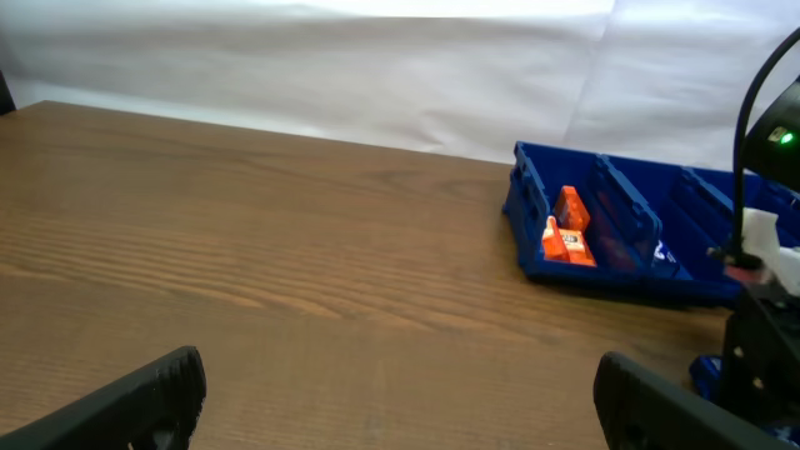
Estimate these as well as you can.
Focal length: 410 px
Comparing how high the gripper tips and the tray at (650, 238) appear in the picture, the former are lower.
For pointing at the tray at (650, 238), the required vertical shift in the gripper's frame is down.
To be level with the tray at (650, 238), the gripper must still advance 255 mm.
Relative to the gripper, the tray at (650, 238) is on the right.
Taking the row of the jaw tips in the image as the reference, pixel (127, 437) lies below it.
